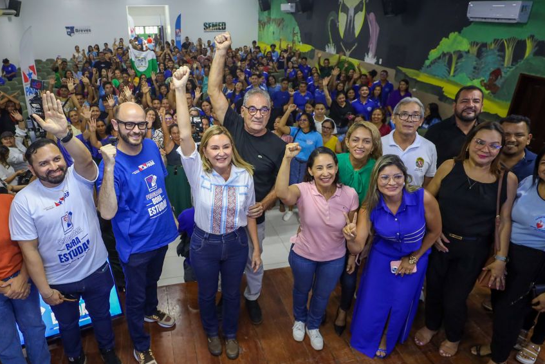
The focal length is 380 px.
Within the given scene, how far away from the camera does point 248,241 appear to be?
301cm

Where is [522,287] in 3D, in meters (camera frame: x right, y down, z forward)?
(1.52, 0.66, 2.58)

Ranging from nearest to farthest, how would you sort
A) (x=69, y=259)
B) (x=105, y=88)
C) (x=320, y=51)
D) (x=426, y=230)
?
(x=69, y=259)
(x=426, y=230)
(x=105, y=88)
(x=320, y=51)

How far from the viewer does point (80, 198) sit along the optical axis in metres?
2.09

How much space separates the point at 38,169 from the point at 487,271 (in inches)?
115

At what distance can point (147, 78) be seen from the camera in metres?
9.71

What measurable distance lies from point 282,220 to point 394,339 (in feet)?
7.68

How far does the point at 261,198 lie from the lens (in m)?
2.91

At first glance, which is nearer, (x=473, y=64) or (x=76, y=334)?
(x=76, y=334)

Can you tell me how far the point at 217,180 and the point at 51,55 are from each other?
19286 mm

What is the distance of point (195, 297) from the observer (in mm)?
3386

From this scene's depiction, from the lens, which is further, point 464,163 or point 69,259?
point 464,163

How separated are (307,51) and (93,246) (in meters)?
14.5

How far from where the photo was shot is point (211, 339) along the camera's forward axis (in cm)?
281

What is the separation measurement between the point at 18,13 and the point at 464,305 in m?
18.9

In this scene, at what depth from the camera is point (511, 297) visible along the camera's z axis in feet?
8.60

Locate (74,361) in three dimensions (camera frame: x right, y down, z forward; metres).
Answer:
(-1.36, 1.23, 2.44)

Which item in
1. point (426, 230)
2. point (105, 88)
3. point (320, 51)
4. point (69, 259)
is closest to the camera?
point (69, 259)

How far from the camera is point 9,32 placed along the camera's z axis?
1477 centimetres

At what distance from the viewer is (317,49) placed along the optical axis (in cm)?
1468

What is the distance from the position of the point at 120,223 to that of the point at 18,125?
376cm

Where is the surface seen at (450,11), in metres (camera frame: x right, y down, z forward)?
(3.43, -3.34, 8.24)
